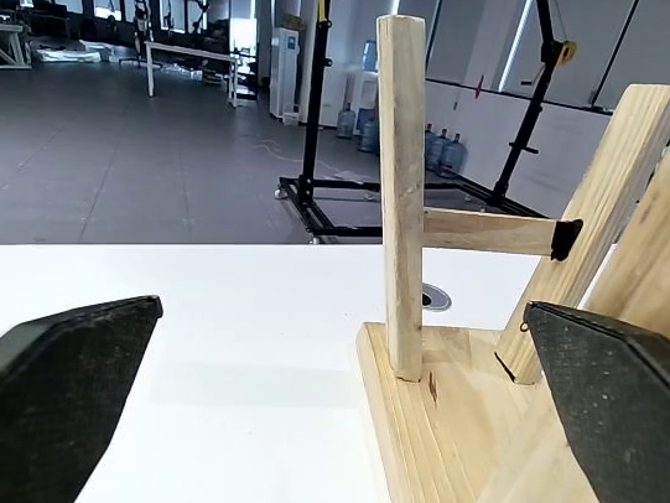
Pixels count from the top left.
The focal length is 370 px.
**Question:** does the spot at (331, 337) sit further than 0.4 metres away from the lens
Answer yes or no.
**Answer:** no

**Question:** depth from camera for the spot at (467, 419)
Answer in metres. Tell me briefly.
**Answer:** In this image, the depth of the spot at (467, 419) is roughly 0.234 metres.

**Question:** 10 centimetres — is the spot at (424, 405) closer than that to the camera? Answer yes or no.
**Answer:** no

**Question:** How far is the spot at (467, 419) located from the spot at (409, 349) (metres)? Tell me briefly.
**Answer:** distance from the spot at (467, 419) to the spot at (409, 349) is roughly 0.057 metres

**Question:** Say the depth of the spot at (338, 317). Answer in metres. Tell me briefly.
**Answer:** The spot at (338, 317) is at a depth of 0.345 metres.

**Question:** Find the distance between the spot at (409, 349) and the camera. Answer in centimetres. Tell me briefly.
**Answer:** From the viewpoint of this photo, the spot at (409, 349) is 25.3 centimetres away.

